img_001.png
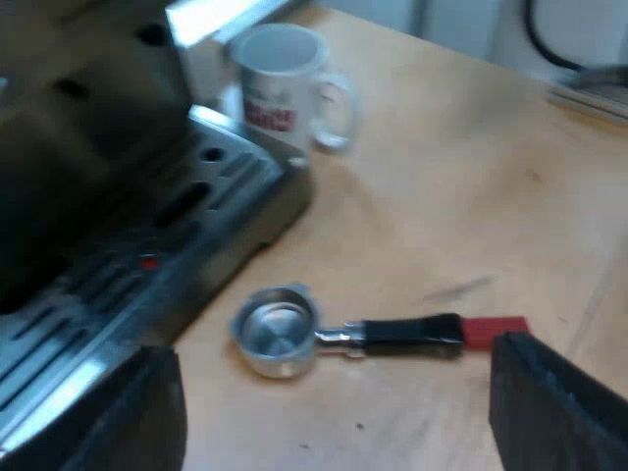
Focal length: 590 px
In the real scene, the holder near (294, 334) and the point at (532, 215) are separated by 9.7 inches, point to point.
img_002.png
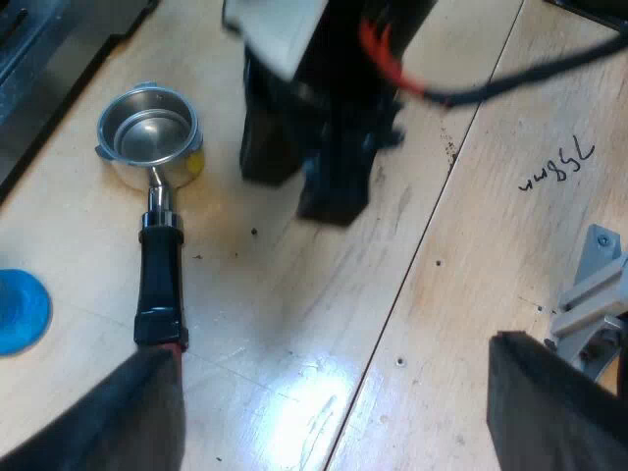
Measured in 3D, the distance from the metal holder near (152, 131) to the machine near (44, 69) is 2.7 inches.
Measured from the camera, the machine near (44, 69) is 13.8 inches away.
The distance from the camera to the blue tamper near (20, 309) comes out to 13.0 inches.
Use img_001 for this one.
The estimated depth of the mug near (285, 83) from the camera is 19.9 inches.
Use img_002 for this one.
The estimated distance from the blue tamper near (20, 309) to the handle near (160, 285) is 3.0 inches.
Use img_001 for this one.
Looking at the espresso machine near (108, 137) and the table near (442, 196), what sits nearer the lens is the espresso machine.
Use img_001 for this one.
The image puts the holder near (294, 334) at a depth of 16.6 inches.
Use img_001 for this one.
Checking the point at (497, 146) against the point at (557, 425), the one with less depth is the point at (557, 425).
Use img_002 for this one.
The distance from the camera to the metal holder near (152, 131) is 14.9 inches.
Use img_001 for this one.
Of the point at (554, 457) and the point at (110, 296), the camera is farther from the point at (110, 296).
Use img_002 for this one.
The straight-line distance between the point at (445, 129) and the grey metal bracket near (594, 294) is 6.1 inches.
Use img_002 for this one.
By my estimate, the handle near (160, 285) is 13.2 inches from the camera.
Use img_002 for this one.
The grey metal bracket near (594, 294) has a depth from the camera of 13.3 inches.
